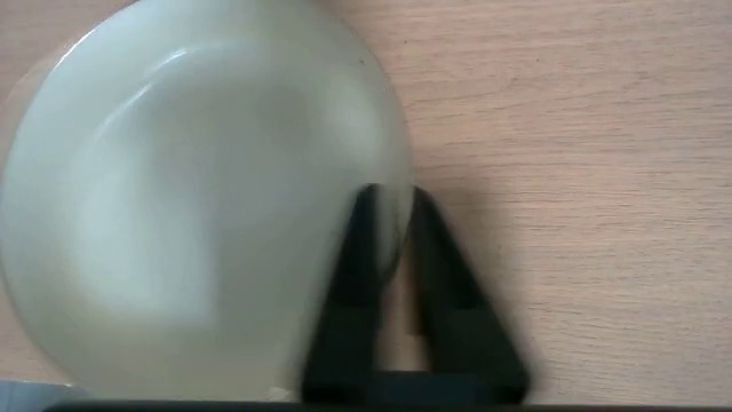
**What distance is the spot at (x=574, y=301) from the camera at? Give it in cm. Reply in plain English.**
Along the camera's viewing axis, the spot at (x=574, y=301) is 14.2 centimetres out.

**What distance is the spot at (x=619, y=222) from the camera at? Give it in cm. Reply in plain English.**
Along the camera's viewing axis, the spot at (x=619, y=222) is 14.7 centimetres out.

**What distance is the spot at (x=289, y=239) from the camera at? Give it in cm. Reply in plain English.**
Along the camera's viewing axis, the spot at (x=289, y=239) is 15.7 centimetres out.

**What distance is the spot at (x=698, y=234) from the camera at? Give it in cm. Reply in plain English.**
Along the camera's viewing axis, the spot at (x=698, y=234) is 14.2 centimetres out.

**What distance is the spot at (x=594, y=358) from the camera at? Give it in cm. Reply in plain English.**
Along the camera's viewing axis, the spot at (x=594, y=358) is 13.7 centimetres out.

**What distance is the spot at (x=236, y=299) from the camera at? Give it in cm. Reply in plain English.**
Along the camera's viewing axis, the spot at (x=236, y=299) is 15.8 centimetres out.

